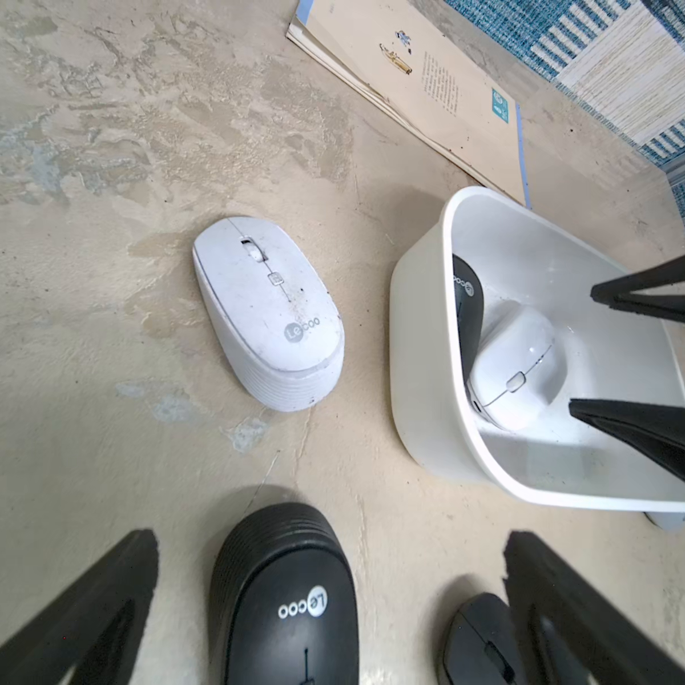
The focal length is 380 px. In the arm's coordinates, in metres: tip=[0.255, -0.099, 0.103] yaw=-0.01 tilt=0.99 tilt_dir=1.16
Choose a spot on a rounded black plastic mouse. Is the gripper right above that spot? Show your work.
Rounded black plastic mouse: at (282, 603)
Spot straight below the gripper: (247, 536)
Offset right in the picture ≈ 0.011 m
Offset up in the picture ≈ -0.021 m
Picture right, in the arm's axes = (cos(yaw), sin(yaw)) = (cos(-0.01), sin(-0.01)) = (1.000, -0.010)
Picture up, in the arm's axes = (-sin(yaw), cos(yaw)) = (0.010, 1.000)
Move = offset right × picture right + offset up × picture up = 0.011 × (1.000, -0.010) + (-0.021) × (0.010, 1.000) = (0.011, -0.021) m
Goal = tip + move = (0.255, -0.099) + (0.011, -0.021) = (0.266, -0.120) m
Distance to move = √(0.011² + (-0.021)²) = 0.024 m
Lined up (within 0.02 m)? 0.024 ≥ 0.02, so no
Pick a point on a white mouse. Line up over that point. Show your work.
White mouse: at (275, 317)
Spot straight below the gripper: (247, 536)
Offset right in the picture ≈ 0.001 m
Offset up in the picture ≈ 0.084 m
Picture right, in the arm's axes = (cos(yaw), sin(yaw)) = (cos(-0.01), sin(-0.01)) = (1.000, -0.010)
Picture up, in the arm's axes = (-sin(yaw), cos(yaw)) = (0.010, 1.000)
Move = offset right × picture right + offset up × picture up = 0.001 × (1.000, -0.010) + 0.084 × (0.010, 1.000) = (0.002, 0.084) m
Goal = tip + move = (0.255, -0.099) + (0.002, 0.084) = (0.257, -0.015) m
Distance to move = √(0.002² + 0.084²) = 0.084 m
Lined up before the move (within 0.02 m)? 0.084 ≥ 0.02, so no
